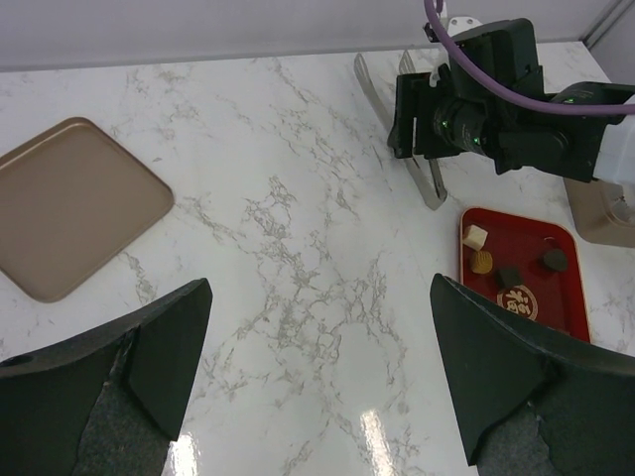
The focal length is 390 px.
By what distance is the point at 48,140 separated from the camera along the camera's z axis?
484 millimetres

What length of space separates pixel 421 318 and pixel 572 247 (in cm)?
24.2

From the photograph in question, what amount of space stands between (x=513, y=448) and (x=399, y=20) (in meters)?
0.69

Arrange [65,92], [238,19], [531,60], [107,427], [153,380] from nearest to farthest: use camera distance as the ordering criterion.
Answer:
[107,427], [153,380], [531,60], [65,92], [238,19]

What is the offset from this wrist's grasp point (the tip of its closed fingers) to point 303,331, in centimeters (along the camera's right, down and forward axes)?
(-2.1, 8.5, 28.5)

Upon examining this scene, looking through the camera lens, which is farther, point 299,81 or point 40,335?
point 299,81

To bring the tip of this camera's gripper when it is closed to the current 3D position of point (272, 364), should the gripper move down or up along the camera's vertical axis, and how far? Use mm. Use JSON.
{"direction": "down", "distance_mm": 116}

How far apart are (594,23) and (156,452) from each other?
1.00 meters

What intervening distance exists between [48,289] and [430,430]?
43.4 cm

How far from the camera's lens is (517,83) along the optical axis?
1.071 ft

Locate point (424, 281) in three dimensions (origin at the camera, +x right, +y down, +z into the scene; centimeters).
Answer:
(12.6, 5.3, 48.5)

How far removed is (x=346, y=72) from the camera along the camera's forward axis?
619mm

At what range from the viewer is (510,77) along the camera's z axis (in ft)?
1.07

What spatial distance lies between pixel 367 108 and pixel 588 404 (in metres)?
0.58

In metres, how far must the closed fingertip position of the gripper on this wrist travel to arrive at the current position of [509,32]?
0.29

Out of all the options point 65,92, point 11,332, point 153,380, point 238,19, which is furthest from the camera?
point 238,19

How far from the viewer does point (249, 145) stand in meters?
0.53

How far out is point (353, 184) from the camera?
0.53m

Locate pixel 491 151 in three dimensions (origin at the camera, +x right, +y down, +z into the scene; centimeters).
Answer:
(15.9, -8.3, 36.5)

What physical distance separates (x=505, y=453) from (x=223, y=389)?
14.00 inches

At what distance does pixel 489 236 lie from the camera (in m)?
0.53

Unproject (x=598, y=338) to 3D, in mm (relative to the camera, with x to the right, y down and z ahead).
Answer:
(351, 127, 490)

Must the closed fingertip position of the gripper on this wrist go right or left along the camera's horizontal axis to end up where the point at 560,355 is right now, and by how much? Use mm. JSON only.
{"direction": "right", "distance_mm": 47}

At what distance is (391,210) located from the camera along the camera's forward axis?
52.2cm

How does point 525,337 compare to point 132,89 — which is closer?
point 525,337

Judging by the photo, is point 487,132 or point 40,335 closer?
point 487,132

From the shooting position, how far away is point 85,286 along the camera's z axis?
0.42m
